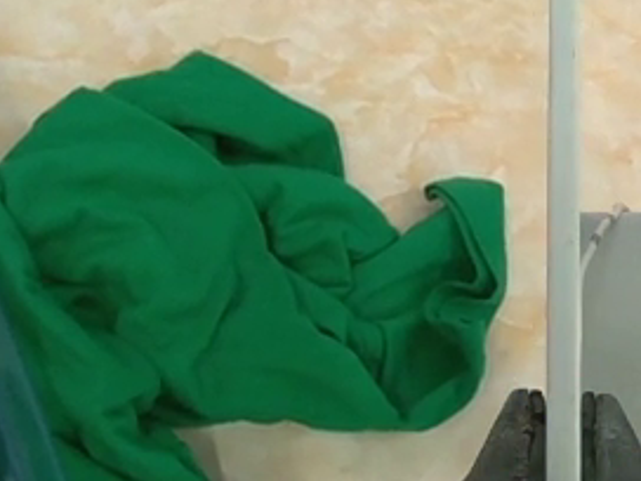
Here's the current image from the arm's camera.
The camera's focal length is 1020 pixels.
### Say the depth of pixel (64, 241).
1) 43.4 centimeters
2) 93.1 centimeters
1

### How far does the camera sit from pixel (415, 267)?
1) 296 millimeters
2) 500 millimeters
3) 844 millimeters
2

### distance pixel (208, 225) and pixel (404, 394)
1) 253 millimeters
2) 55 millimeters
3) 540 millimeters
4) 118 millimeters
4

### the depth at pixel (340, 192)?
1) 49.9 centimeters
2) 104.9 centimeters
1

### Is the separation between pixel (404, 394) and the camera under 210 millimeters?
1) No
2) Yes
1

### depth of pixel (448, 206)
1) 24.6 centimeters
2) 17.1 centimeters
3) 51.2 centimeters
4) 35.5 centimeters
3

